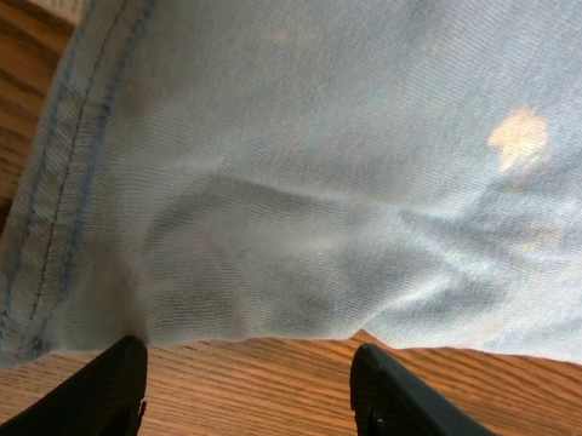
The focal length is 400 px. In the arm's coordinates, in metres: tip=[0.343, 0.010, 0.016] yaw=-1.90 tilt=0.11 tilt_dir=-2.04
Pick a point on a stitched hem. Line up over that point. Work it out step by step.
Stitched hem: at (45, 242)
Going straight down, the gripper lands at: (240, 297)
Gap right in the picture ≈ -0.050 m
Gap up in the picture ≈ 0.021 m
Picture right, in the arm's axes = (cos(yaw), sin(yaw)) = (cos(-1.90), sin(-1.90)) = (-0.323, -0.946)
Picture up, in the arm's axes = (-sin(yaw), cos(yaw)) = (0.946, -0.323)
Move = gap right × picture right + gap up × picture up = -0.050 × (-0.323, -0.946) + 0.021 × (0.946, -0.323) = (0.036, 0.041) m
Goal = tip + move = (0.343, 0.010) + (0.036, 0.041) = (0.379, 0.051) m
Distance to move = √(0.036² + 0.041²) = 0.055 m
Lined up to begin with (within 0.02 m)? 0.055 ≥ 0.02, so no
